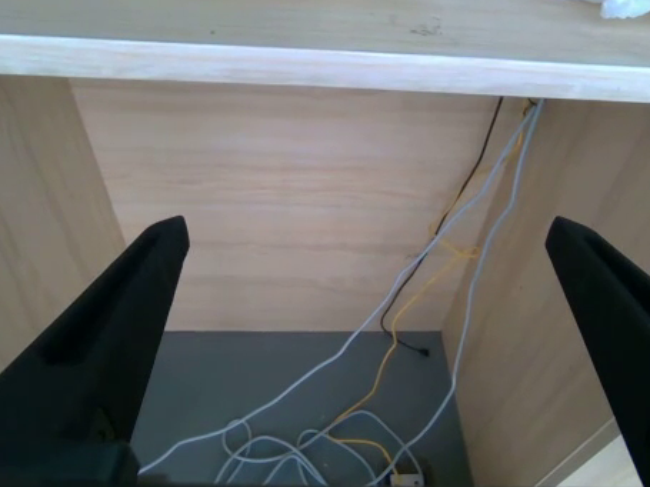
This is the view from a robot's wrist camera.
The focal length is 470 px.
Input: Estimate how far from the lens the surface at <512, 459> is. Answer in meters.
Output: approximately 0.824 m
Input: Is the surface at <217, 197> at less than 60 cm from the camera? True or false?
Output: false
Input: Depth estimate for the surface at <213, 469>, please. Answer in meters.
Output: approximately 0.977 m
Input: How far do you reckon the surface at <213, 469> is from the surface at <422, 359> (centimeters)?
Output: approximately 52.8 cm
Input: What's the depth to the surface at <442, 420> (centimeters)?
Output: approximately 105.6 cm
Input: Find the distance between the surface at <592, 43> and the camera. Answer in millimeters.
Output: approximately 240 mm
